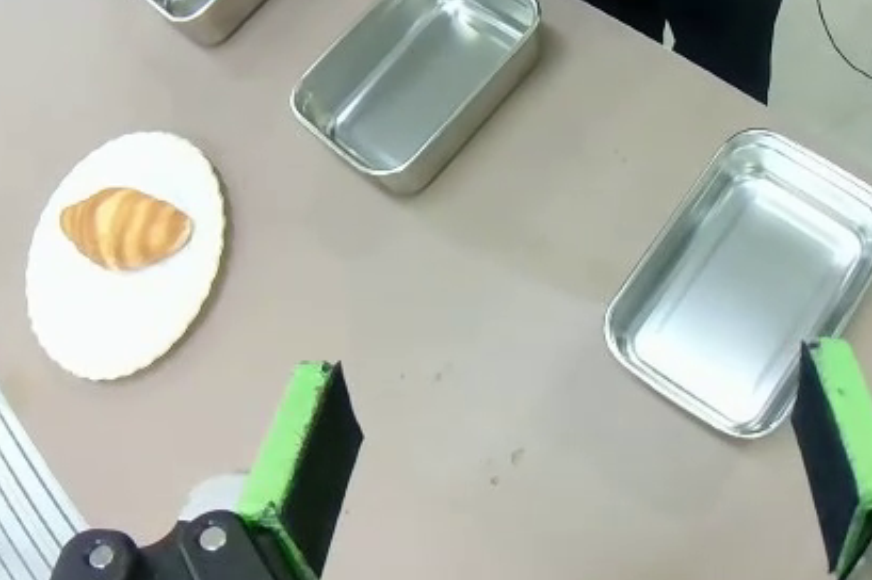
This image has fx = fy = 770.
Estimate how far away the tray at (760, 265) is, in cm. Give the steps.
Actual size ≈ 13.3 cm
Edges: (665, 226), (834, 334)
Size in the image = √((834 − 665)² + (334 − 226)²) = 201 px
Distance from the camera = focal length × actual size ÷ size in the image = 770 × 13.3 ÷ 201 = 51.0 cm
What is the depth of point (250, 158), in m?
0.62
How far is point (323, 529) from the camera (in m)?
0.11
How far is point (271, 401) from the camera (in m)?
0.53
